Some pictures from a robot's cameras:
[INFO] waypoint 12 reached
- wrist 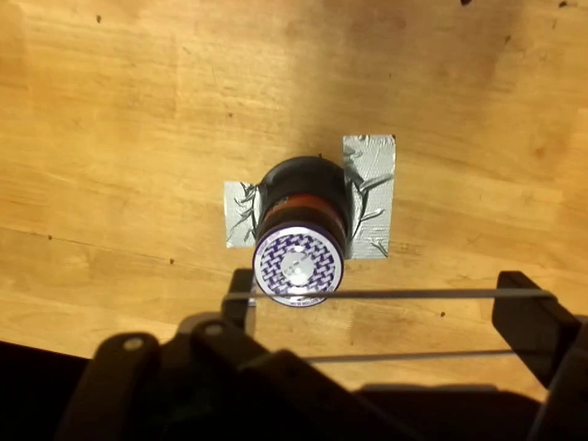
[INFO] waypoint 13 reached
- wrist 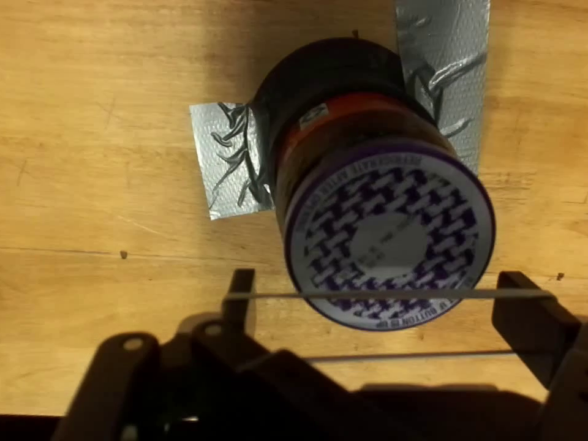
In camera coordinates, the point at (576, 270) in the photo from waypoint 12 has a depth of 0.447 metres.
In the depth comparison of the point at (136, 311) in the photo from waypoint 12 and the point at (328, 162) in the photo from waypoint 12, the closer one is the point at (328, 162) in the photo from waypoint 12.
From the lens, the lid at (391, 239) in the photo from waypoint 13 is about 0.139 metres away.
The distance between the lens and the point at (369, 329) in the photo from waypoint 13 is 0.154 metres.
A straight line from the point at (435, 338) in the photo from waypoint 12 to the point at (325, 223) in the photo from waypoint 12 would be 0.240 metres long.
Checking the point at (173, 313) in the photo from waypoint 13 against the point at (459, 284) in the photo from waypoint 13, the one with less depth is the point at (459, 284) in the photo from waypoint 13.
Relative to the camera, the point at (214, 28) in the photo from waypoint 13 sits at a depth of 0.235 metres.
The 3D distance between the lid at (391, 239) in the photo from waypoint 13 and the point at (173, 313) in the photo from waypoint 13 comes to 0.213 metres.
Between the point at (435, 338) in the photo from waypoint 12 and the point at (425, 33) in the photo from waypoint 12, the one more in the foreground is the point at (425, 33) in the photo from waypoint 12.
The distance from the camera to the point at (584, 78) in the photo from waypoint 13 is 0.251 metres.
